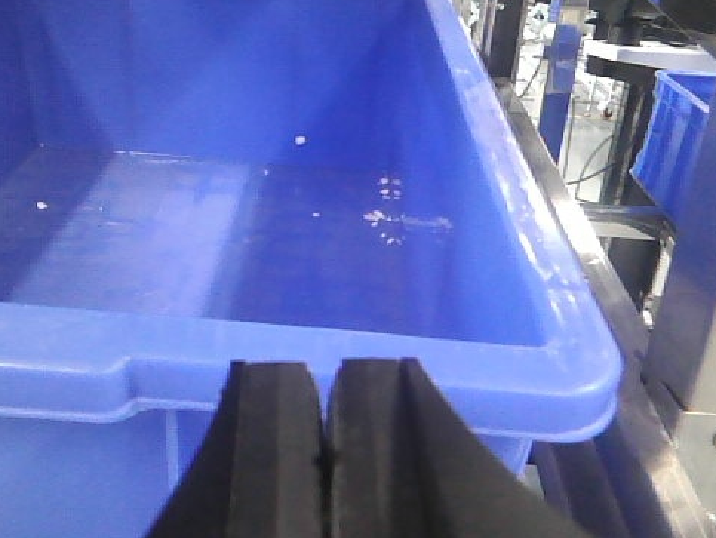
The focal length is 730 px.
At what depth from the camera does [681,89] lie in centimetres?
102.0

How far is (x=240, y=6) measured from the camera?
1.874 ft

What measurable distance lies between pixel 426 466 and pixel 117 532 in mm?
140

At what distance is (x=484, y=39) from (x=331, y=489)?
949mm

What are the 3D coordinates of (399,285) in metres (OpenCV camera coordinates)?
(0.028, 0.011, 0.495)

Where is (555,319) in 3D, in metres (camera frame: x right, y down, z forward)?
(0.051, 0.013, 0.195)

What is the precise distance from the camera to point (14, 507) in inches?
7.74

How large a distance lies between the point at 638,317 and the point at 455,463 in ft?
1.425

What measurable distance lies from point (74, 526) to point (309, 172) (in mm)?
452

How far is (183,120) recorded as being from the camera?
0.617 meters

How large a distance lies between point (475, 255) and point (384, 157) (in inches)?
14.14

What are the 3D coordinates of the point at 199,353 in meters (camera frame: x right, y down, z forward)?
(-0.036, 0.019, 0.165)

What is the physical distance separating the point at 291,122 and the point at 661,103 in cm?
67.6

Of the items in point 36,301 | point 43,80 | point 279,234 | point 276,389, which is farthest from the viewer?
point 43,80

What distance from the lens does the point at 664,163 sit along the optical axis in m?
1.057

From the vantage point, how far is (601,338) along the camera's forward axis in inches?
7.52

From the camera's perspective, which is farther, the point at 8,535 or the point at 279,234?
the point at 279,234

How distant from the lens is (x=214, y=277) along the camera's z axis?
1.590 feet

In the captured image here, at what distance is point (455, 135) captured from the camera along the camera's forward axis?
13.25 inches

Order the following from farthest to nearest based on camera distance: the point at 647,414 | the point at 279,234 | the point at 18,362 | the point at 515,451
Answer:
the point at 279,234, the point at 647,414, the point at 515,451, the point at 18,362

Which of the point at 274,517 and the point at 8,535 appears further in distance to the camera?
the point at 8,535

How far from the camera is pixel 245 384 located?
0.350 ft

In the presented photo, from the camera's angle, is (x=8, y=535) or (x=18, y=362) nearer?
(x=18, y=362)
